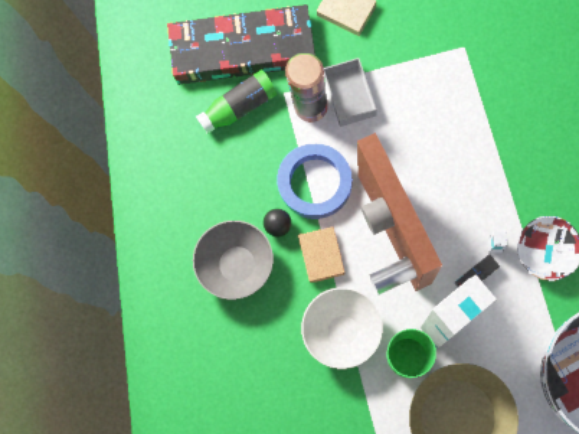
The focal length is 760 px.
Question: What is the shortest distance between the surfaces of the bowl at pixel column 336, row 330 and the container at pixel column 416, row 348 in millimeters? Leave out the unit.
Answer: 14

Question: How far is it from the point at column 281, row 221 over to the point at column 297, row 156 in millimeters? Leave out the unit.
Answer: 107

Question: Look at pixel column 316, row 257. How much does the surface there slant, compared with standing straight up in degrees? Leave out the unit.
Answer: 90

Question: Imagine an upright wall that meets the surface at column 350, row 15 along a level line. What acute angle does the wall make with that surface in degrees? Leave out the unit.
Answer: 90

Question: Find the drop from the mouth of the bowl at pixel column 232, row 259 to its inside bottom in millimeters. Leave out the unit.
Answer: 38

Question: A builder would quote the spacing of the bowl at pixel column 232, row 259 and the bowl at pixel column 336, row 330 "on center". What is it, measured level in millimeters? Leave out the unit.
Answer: 187

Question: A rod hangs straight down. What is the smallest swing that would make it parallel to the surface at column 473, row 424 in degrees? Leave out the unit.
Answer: 90

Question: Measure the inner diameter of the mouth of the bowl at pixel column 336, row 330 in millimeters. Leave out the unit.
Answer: 111

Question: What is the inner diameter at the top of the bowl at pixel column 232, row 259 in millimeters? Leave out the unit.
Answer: 112

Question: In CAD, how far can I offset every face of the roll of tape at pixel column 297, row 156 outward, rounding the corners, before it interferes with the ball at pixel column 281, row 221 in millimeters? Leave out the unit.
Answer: 9

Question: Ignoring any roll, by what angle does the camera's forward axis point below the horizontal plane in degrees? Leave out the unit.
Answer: 75

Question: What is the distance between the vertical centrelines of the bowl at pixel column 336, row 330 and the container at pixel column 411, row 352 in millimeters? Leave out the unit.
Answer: 103

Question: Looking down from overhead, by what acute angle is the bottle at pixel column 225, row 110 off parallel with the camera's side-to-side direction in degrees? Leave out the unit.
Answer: 33

